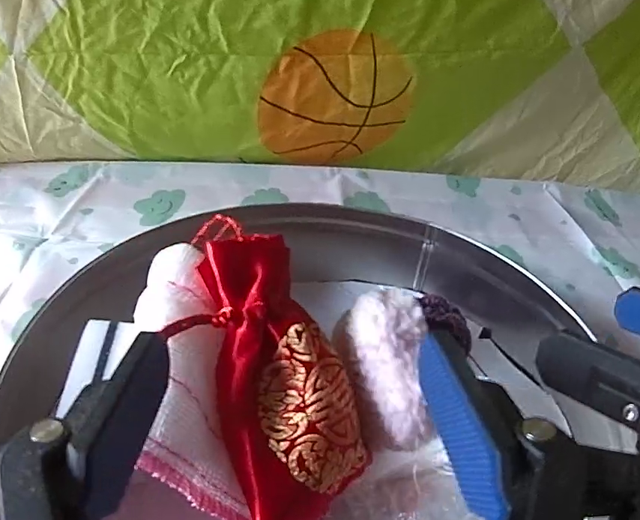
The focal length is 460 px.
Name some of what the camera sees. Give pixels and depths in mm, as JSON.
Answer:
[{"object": "red satin pouch", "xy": [283, 384], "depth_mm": 162}, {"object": "round metal tin", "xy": [381, 227], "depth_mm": 274}]

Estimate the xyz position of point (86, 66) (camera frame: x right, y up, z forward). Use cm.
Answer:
(-21.7, 17.8, 35.9)

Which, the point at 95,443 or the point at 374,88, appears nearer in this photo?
the point at 95,443

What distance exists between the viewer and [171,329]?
0.515 feet

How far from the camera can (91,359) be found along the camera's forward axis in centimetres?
16.4

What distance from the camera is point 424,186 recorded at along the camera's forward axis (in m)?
0.45

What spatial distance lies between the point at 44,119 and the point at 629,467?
0.50 m

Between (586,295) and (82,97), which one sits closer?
(586,295)

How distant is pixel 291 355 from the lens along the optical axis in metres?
0.17

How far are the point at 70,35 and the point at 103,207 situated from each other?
0.545 ft

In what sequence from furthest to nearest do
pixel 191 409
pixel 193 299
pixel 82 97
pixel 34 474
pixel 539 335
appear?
pixel 82 97, pixel 539 335, pixel 193 299, pixel 191 409, pixel 34 474

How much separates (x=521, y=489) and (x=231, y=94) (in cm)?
39.5

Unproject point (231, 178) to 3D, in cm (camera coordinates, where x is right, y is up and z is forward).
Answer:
(-8.6, 7.9, 43.5)

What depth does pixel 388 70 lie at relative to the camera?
1.277ft

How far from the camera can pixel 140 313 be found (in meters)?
0.17

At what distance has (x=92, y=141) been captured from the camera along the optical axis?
1.366 feet

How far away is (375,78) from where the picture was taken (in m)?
0.39

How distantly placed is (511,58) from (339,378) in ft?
1.22
